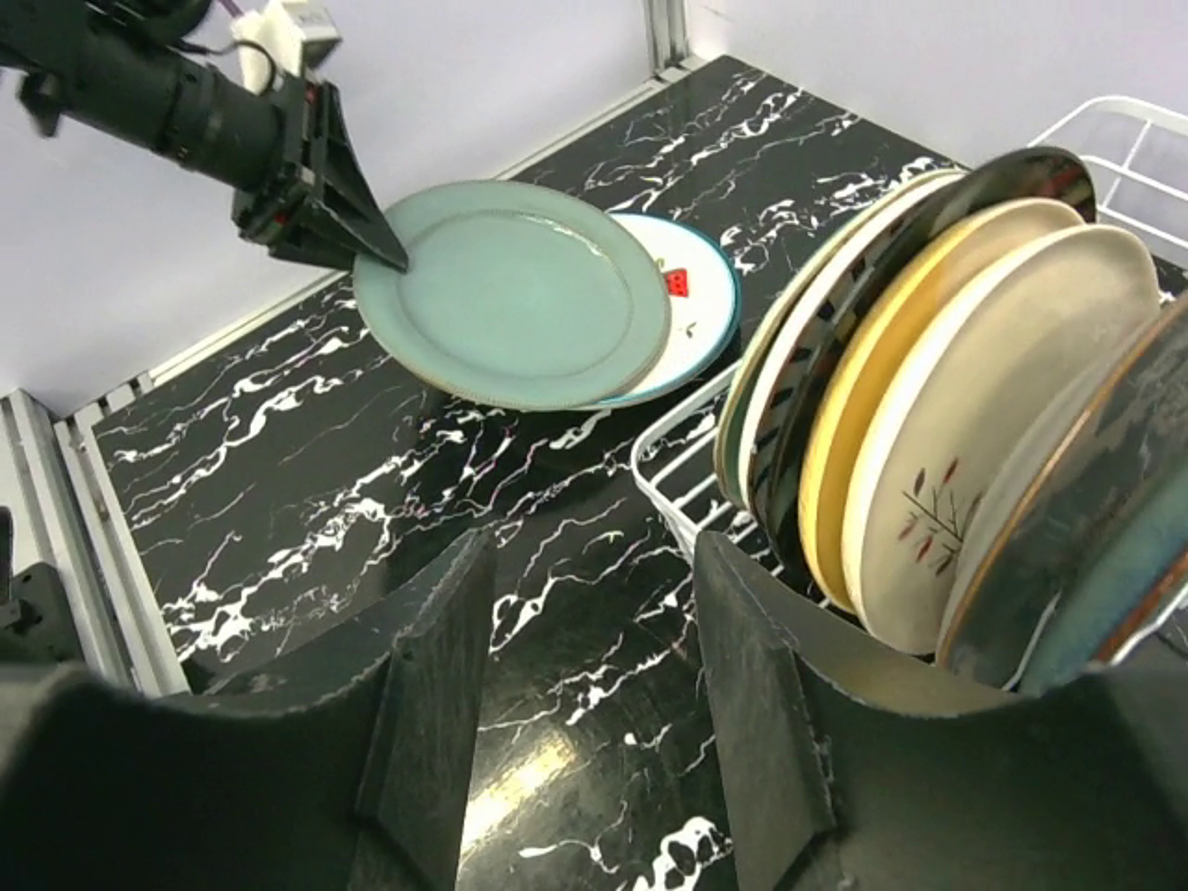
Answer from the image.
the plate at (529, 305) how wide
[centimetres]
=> 21.6
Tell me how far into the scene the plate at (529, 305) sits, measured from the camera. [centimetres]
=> 51.3
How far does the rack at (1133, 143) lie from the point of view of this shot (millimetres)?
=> 489
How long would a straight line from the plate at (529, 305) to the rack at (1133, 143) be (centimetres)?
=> 42.6
